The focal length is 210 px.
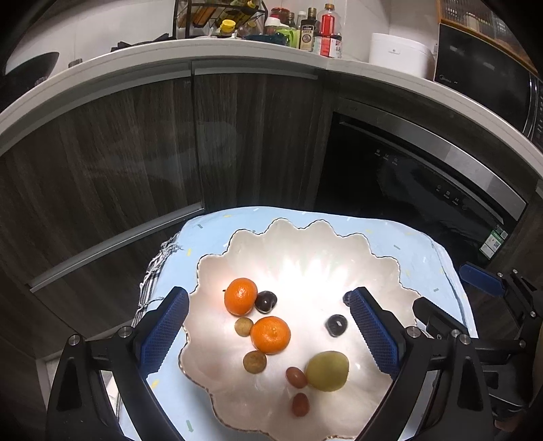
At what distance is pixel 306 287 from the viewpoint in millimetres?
286

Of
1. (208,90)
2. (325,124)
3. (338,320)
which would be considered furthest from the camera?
(325,124)

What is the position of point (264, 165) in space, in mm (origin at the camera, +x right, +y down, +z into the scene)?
(-9, -183, 563)

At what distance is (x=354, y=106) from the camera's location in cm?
45.7

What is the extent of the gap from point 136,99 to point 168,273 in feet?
1.029

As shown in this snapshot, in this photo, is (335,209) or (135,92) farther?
(335,209)

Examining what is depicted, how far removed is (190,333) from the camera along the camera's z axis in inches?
7.05

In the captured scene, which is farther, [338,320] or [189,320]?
[338,320]

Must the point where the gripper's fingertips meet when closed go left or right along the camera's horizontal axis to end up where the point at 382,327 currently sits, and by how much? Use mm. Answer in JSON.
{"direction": "right", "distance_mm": 50}

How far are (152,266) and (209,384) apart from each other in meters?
0.213

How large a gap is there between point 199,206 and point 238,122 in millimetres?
228

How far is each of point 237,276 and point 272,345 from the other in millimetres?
100

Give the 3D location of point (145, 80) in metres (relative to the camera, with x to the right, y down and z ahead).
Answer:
(-0.218, -0.269, 0.251)

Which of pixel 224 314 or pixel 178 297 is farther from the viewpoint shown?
pixel 224 314

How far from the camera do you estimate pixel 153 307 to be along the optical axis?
23.8cm

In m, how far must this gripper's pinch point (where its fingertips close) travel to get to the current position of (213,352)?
0.126

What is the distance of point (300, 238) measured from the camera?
11.67 inches

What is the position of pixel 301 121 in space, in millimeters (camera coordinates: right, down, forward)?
(97, -317, 537)

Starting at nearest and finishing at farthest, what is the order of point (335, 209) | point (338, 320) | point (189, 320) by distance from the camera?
point (189, 320) < point (338, 320) < point (335, 209)

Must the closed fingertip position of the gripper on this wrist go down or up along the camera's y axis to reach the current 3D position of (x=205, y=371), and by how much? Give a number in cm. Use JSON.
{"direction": "down", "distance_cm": 10.0}

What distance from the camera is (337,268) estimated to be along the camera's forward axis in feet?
0.948

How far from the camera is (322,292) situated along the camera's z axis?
0.280 metres

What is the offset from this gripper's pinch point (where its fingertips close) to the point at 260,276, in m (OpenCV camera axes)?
(-0.010, 0.028, 0.148)

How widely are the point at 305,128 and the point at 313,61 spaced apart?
21.2 centimetres

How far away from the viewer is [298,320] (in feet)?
0.819

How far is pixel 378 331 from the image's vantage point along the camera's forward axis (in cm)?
7.4

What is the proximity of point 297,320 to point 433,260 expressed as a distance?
31.5cm
